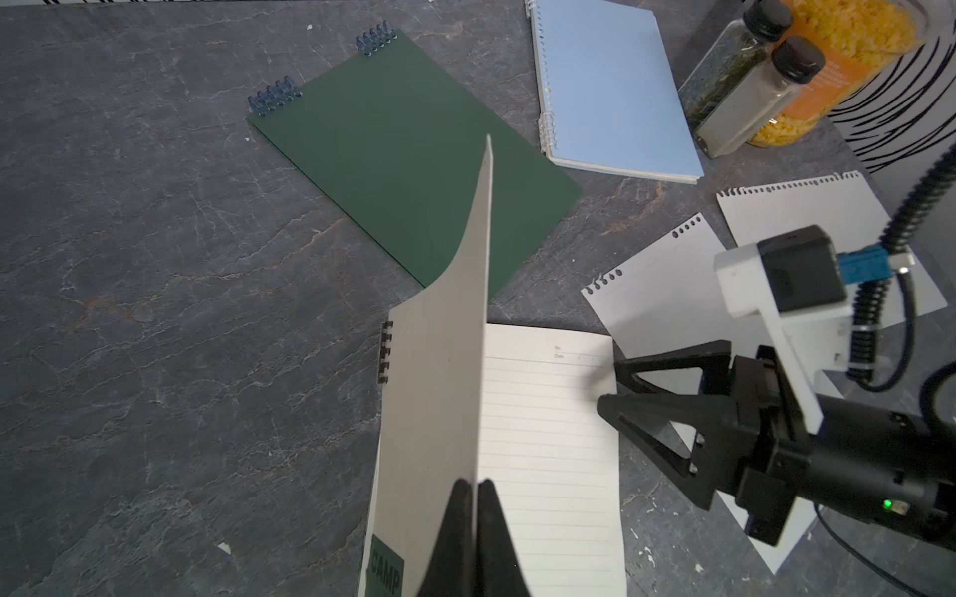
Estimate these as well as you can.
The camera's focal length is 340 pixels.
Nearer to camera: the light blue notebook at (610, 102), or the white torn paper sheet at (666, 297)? The nearer one is the white torn paper sheet.
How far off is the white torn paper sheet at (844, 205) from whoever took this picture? It's about 417 millimetres away.
